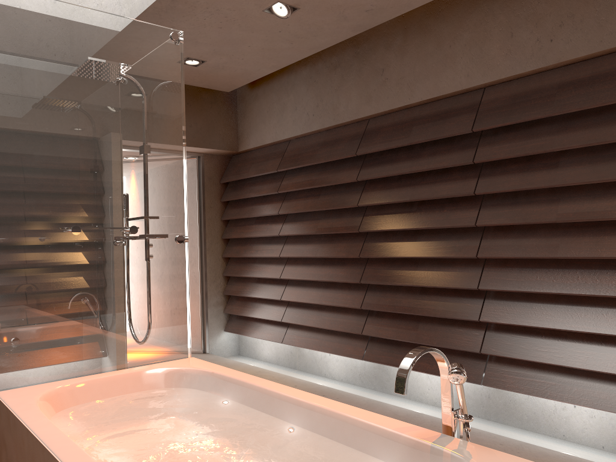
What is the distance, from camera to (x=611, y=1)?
2670 millimetres

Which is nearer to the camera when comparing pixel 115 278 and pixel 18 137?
pixel 18 137

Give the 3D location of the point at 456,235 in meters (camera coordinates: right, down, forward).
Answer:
(0.94, 0.03, 3.38)

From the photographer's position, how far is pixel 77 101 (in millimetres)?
2446

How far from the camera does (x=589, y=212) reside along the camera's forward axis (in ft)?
8.86

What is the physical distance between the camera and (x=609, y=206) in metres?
2.64

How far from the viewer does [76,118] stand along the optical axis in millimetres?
2439

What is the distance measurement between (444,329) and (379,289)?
0.62 meters

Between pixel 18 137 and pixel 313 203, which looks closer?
pixel 18 137

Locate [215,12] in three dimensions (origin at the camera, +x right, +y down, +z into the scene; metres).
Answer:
(-0.57, -1.34, 3.28)

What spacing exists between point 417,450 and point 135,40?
2248 mm

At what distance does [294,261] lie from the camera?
4.65 meters

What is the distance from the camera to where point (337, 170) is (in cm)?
419

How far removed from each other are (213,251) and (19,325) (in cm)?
315

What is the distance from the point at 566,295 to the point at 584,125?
899 millimetres

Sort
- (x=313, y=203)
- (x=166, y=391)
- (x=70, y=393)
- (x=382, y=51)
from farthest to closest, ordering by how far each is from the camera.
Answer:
(x=313, y=203), (x=382, y=51), (x=166, y=391), (x=70, y=393)

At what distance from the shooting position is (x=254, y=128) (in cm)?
510

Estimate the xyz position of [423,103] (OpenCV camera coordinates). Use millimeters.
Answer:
(794, -873, 3658)

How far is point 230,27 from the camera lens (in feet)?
11.5

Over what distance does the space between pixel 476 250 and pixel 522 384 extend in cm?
80

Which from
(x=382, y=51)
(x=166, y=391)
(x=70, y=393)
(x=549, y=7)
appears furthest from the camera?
(x=382, y=51)

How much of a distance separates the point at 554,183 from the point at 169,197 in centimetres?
201

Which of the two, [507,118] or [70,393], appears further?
[507,118]
